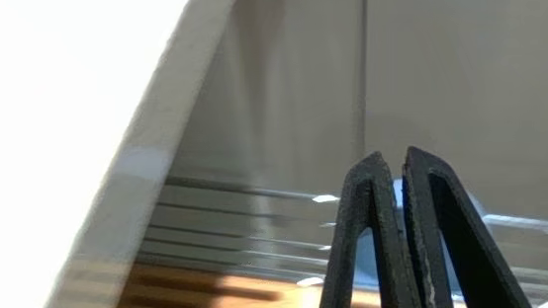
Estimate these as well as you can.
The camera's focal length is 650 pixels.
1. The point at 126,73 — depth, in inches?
8.6in, roughly.
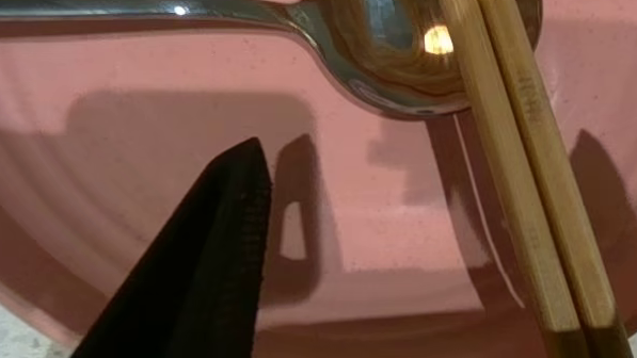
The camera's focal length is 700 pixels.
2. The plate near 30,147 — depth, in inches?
6.0in, roughly.
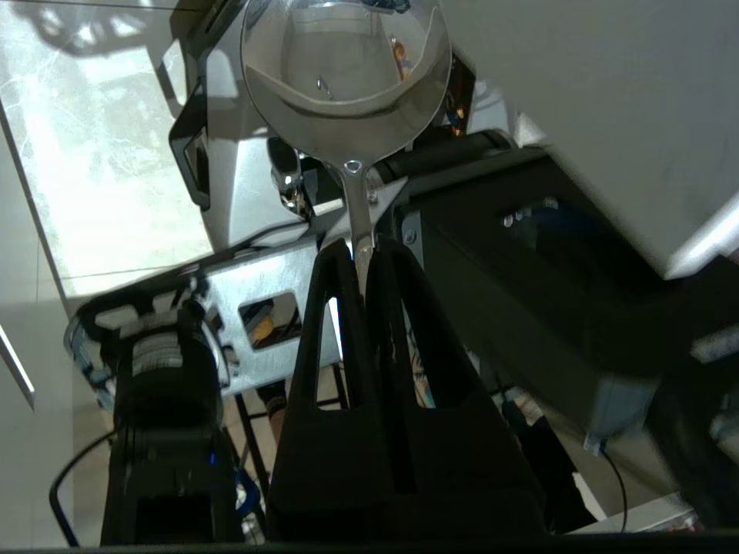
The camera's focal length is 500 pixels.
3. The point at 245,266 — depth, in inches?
16.7in, roughly.
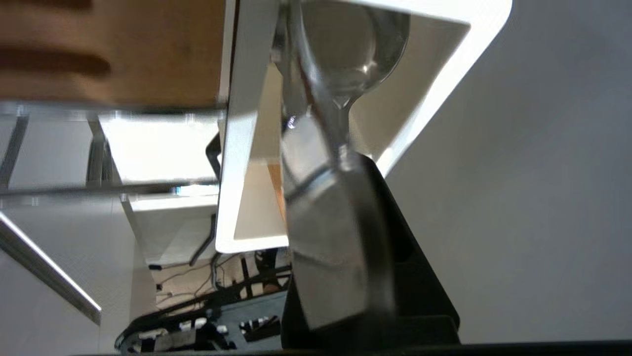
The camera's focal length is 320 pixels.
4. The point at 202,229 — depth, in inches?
53.5in, roughly.
